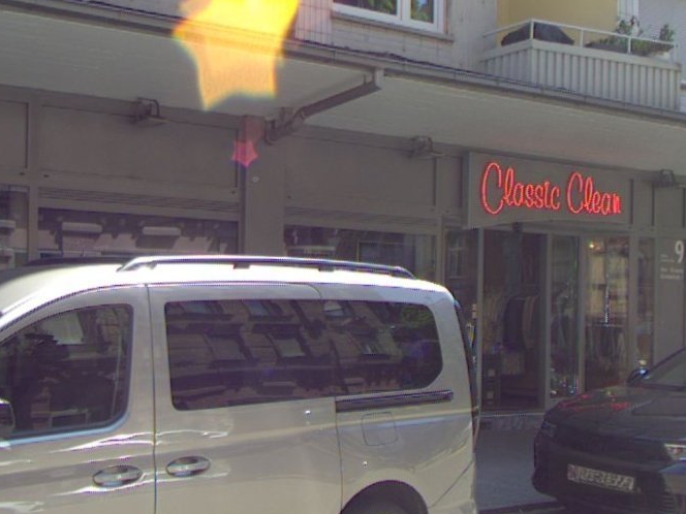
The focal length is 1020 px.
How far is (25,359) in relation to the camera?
4084 millimetres

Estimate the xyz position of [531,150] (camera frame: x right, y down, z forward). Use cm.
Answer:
(236, -130, 1366)

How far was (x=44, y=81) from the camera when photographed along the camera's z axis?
954 cm

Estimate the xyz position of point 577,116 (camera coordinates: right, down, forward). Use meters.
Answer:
(2.57, -1.51, 12.05)

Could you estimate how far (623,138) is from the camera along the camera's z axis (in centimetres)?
1341

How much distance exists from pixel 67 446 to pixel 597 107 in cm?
883

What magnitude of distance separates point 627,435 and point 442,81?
401 centimetres

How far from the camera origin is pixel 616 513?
8.29 metres

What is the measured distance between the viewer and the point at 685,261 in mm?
15714

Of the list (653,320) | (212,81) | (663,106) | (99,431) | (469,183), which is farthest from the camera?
(653,320)

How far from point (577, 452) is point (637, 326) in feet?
25.0

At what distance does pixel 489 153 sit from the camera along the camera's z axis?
13143 mm

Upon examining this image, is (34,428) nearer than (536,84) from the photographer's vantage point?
Yes

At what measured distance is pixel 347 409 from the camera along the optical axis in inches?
202

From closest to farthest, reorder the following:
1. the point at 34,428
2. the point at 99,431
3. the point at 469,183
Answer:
the point at 34,428, the point at 99,431, the point at 469,183

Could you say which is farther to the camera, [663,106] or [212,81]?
[663,106]

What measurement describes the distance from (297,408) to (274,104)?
20.5 feet

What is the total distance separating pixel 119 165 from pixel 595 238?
8.27m

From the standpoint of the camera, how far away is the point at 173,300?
4.69 meters

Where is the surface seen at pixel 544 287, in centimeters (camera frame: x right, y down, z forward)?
(312, 48, 1674)

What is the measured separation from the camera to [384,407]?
5.48 metres

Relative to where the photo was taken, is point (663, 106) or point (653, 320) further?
point (653, 320)

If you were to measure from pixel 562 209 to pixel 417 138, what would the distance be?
102 inches
